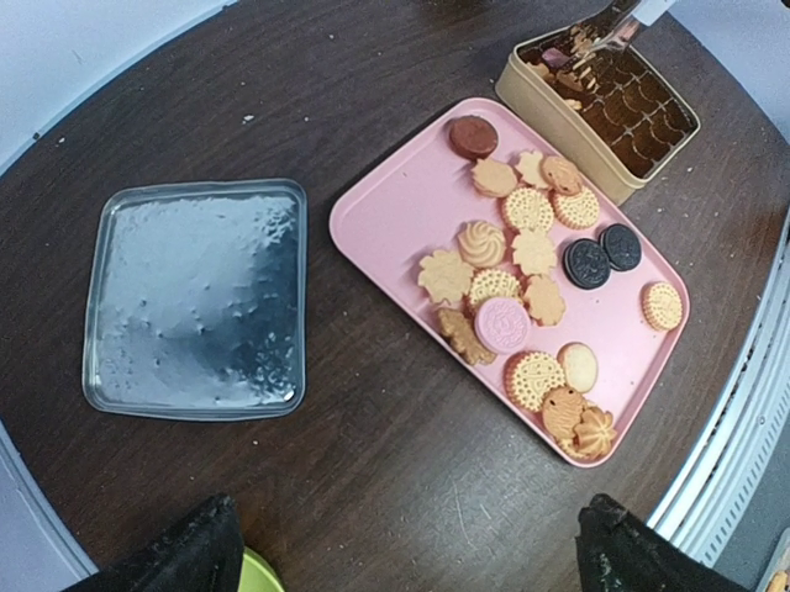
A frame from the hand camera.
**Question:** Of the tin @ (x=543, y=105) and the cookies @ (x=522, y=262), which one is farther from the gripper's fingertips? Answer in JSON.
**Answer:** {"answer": "tin"}

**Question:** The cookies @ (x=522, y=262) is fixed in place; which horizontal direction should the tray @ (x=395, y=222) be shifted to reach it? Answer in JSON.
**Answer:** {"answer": "right"}

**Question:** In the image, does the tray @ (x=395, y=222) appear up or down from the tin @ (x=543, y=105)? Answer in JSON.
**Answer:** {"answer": "down"}

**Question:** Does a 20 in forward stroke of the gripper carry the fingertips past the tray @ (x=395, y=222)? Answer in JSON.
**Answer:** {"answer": true}

